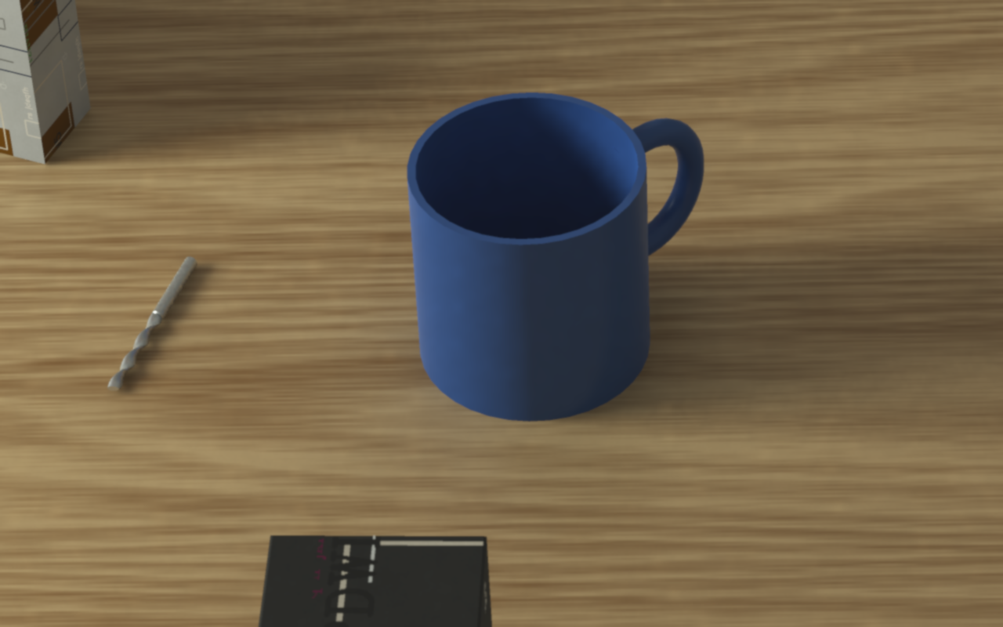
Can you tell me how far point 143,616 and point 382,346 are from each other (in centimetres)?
15.5

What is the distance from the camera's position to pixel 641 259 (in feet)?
4.334

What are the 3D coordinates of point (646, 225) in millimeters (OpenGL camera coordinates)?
(51, 31, -1323)

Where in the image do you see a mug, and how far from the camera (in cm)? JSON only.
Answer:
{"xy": [548, 292], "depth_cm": 129.6}

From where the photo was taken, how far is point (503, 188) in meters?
1.368

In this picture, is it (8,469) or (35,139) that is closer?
(8,469)

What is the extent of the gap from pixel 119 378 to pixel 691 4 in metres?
0.307

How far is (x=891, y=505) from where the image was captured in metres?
1.297

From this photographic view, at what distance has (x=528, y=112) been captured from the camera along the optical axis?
1346 mm

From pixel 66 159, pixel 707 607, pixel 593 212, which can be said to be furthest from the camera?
pixel 66 159

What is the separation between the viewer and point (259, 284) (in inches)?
55.04

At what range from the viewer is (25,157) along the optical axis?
1.458 metres

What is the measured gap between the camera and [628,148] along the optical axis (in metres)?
1.325

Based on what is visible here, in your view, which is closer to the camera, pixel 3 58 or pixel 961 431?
pixel 961 431

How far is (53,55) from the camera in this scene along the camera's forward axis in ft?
4.723

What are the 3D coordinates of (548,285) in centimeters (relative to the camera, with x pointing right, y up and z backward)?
(1.6, 1.0, -129.4)

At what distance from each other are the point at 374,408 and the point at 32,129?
0.654ft

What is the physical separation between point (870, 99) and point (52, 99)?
319mm
